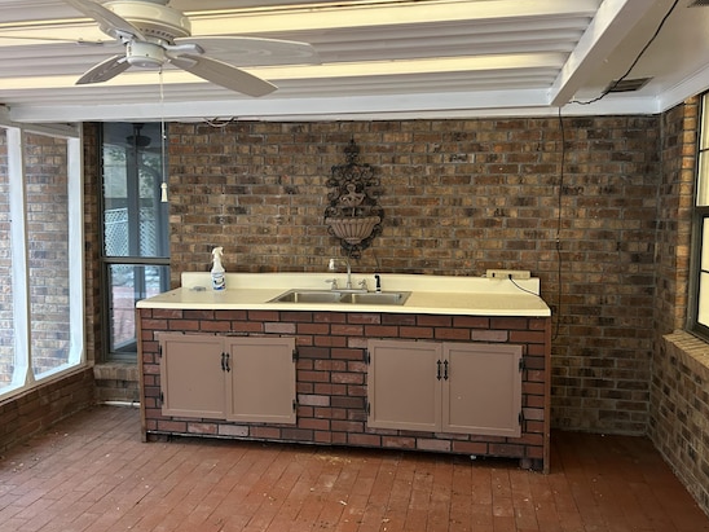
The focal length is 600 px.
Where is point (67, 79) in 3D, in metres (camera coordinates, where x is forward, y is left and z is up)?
(3.54, 1.69, 1.10)

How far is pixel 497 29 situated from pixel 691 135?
173 centimetres

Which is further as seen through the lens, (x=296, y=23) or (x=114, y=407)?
(x=114, y=407)

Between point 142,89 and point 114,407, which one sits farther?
point 114,407

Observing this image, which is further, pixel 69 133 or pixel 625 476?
pixel 69 133

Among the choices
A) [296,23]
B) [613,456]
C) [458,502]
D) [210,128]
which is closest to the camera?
[296,23]

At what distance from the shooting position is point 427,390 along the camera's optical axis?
3.67m

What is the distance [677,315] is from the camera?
3674mm

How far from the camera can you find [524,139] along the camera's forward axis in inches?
163

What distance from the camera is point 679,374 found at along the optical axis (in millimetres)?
3509

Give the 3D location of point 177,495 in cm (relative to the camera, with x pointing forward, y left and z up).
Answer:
(331, 97, -126)

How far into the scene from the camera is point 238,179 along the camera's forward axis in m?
4.51

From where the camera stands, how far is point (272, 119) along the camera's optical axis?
4.32m

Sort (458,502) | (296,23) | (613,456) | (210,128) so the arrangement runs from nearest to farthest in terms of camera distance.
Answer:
(296,23) → (458,502) → (613,456) → (210,128)

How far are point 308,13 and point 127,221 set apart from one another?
113 inches

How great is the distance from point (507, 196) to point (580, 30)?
1.72 metres

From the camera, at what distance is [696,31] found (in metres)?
2.62

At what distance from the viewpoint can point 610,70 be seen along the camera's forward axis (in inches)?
128

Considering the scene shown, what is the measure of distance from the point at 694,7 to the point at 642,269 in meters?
2.13

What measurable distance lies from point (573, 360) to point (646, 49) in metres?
2.16

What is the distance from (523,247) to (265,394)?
202 centimetres

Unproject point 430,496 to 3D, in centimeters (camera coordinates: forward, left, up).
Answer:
(330, -41, -126)

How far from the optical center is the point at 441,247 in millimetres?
4315
